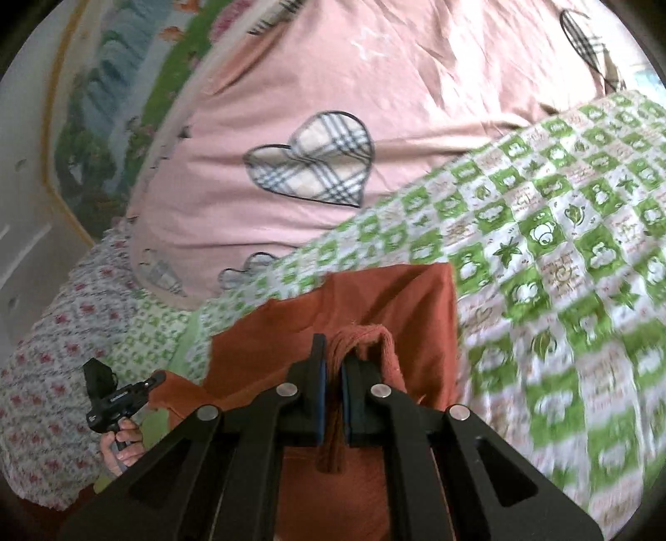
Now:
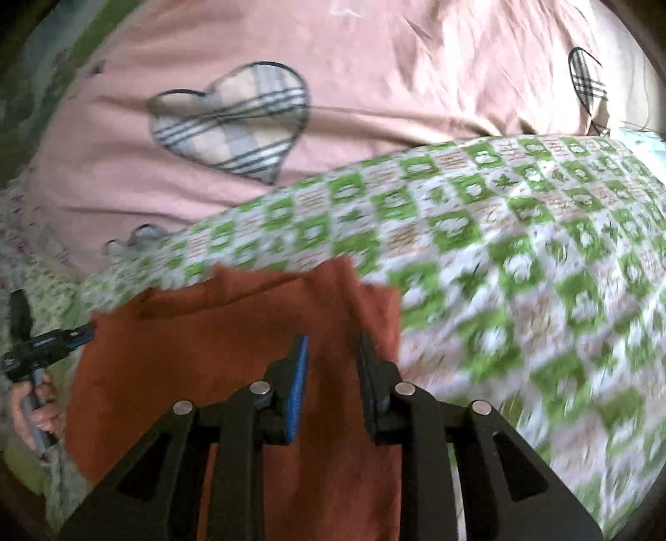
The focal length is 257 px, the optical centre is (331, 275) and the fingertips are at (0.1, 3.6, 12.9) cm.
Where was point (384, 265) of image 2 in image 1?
[445, 251]
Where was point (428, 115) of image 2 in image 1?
[463, 126]
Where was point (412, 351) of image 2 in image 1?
[470, 308]
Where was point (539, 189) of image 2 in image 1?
[563, 164]
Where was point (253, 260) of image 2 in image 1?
[355, 265]
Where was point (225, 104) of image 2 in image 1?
[308, 151]
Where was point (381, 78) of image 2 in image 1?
[419, 105]
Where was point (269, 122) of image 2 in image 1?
[346, 158]
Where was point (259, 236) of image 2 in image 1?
[357, 247]
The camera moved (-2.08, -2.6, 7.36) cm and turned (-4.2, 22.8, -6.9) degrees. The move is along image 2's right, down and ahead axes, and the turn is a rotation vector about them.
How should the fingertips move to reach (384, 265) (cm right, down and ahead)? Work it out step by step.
Match in image 1: (445, 251)
Lens distortion: too large to triangulate
Depth by eye ≈ 18.1 cm
Right of the camera = (x − centre x) × depth / focal length = (384 − 331) × 18.1 / 257 = 3.7 cm
Down from the camera = (y − centre y) × depth / focal length = (265 − 275) × 18.1 / 257 = -0.7 cm
From the fingertips = (right, down, depth) − fingertips = (3.7, -0.7, 18.1) − (0.1, 3.6, 12.9) = (3.6, -4.3, 5.2) cm
Between the fingers? no
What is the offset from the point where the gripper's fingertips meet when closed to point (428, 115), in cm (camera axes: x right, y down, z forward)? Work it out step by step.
Match in image 1: (463, 126)
Lens distortion: too large to triangulate
Depth by eye ≈ 22.5 cm
Right of the camera ≈ 10.6 cm
Down from the camera ≈ -17.5 cm
From the fingertips = (right, down, depth) − fingertips = (10.6, -17.5, 22.5) − (0.1, 3.6, 12.9) = (10.5, -21.1, 9.6) cm
Between the fingers? no
